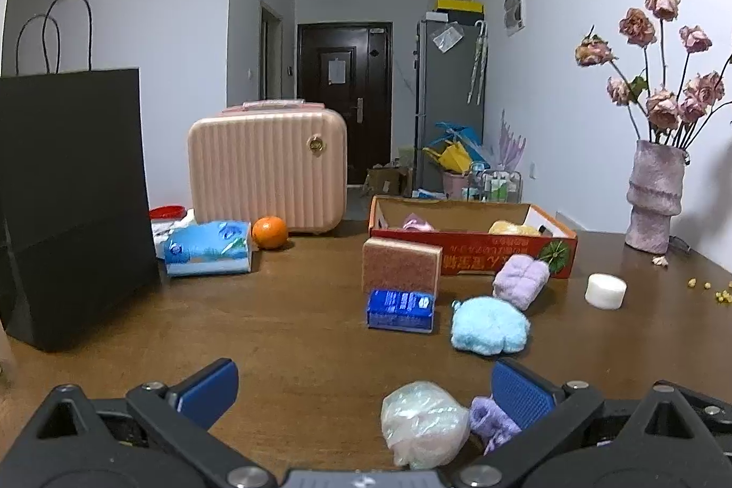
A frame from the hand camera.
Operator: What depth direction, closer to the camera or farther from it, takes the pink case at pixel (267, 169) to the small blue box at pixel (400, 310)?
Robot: closer
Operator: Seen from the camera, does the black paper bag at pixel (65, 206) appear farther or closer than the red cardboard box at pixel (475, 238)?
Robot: closer
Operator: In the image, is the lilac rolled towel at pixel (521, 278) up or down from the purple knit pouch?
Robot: up
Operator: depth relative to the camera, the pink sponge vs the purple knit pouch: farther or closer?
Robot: farther
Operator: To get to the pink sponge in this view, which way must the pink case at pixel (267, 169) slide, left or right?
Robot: right
